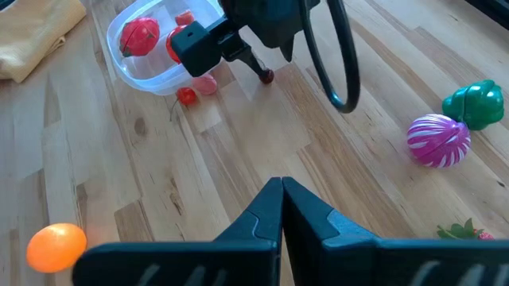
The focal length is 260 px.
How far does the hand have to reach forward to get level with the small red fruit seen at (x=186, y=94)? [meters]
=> 0.272 m.
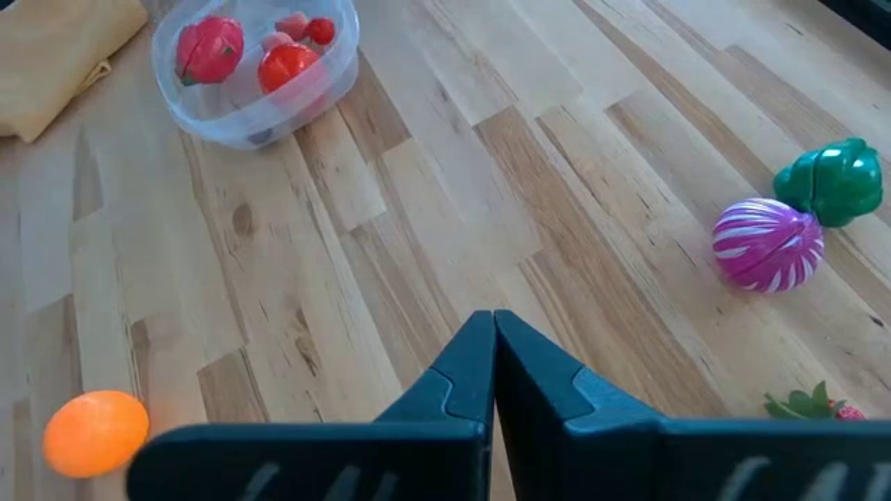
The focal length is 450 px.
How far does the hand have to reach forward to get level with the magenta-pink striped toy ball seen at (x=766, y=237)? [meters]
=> 0.137 m.
